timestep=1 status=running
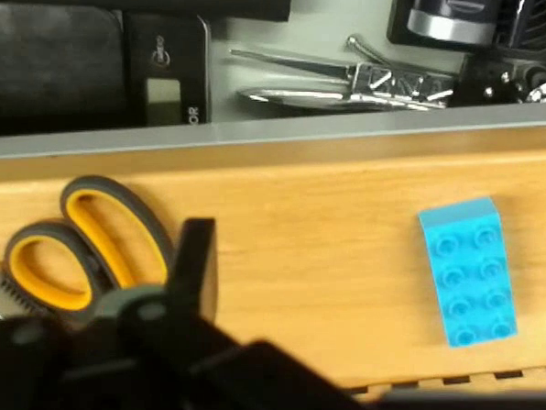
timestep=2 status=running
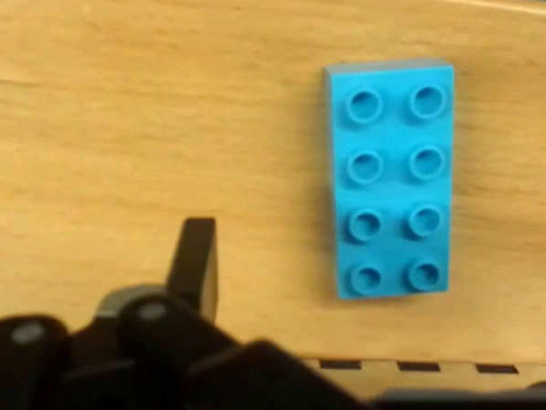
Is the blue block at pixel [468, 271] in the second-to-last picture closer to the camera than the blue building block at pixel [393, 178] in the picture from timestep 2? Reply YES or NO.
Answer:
NO.
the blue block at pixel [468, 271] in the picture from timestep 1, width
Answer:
3.5 centimetres.
